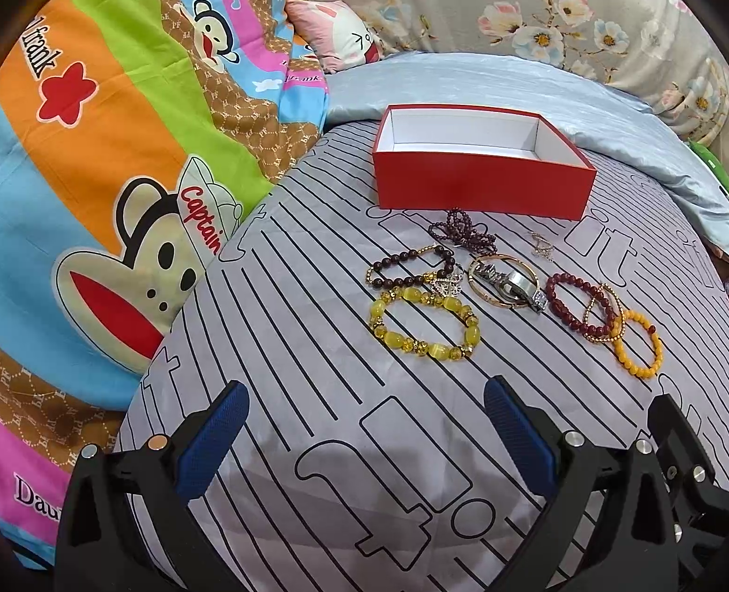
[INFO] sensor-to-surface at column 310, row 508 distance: 13.3 cm
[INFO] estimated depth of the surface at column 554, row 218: 25.1 cm
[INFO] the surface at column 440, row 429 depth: 15.5 cm
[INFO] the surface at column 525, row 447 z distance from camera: 7.3 cm
